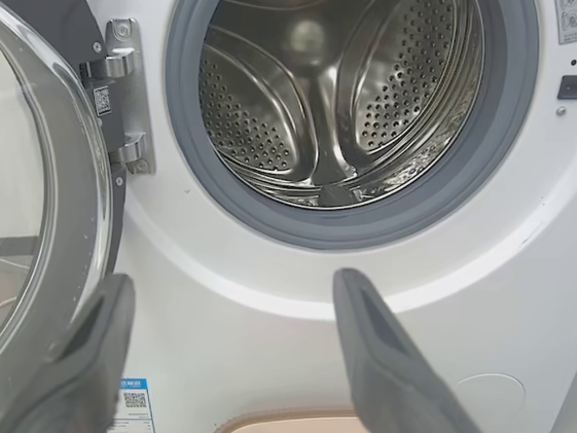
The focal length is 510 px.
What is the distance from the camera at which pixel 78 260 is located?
37.3cm

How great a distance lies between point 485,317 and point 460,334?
0.116ft

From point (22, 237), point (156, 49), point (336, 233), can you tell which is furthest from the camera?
point (336, 233)

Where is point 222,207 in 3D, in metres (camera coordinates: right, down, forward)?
(-0.071, -0.009, 0.530)

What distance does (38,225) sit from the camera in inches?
14.04

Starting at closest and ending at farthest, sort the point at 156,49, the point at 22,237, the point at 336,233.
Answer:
the point at 22,237 → the point at 156,49 → the point at 336,233

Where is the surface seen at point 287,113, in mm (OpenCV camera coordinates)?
(-5, -173, 872)

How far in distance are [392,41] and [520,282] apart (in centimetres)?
43.9

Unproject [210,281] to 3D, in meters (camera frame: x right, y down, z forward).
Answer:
(-0.087, 0.072, 0.548)

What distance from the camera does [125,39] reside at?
17.79 inches

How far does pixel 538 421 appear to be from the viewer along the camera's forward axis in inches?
26.44

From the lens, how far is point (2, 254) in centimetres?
33.8

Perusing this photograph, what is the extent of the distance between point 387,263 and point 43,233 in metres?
0.35

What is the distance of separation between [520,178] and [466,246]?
0.289ft

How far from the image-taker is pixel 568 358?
620 mm

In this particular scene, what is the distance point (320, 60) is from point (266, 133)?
0.15 metres

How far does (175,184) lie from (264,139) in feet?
1.29

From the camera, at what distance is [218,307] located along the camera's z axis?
557 millimetres

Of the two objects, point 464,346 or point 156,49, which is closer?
point 156,49

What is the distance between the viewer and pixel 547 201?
1.762 feet

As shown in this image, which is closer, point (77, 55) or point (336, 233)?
point (77, 55)

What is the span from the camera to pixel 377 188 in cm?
57.9
